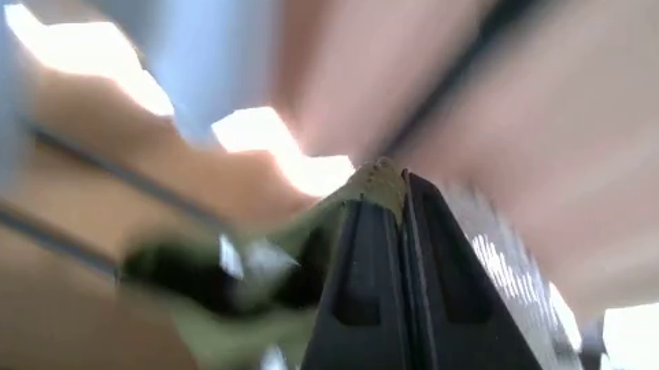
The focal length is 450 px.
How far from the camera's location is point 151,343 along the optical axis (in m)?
0.72

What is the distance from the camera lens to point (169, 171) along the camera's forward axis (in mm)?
822

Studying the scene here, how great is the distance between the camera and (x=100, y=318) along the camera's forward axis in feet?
2.33

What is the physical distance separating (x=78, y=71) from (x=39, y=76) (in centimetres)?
6.2

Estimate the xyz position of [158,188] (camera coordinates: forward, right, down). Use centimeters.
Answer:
(80.7, -30.0, 0.7)

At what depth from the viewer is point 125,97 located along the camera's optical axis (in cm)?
85.1

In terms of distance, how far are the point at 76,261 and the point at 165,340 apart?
0.19 metres

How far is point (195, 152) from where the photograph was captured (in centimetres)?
85.0

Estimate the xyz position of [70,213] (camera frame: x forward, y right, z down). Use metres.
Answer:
(0.753, -0.421, 0.047)

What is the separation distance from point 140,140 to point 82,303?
11.53 inches

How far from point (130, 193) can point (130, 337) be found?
0.788 feet

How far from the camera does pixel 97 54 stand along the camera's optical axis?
84.8 cm

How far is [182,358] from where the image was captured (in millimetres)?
727

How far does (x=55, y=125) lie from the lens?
31.22 inches

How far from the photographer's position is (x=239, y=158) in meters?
0.87

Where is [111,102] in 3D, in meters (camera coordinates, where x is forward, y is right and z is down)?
(0.838, -0.391, -0.149)

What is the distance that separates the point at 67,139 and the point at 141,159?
0.397 feet

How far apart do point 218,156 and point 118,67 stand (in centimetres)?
24.3
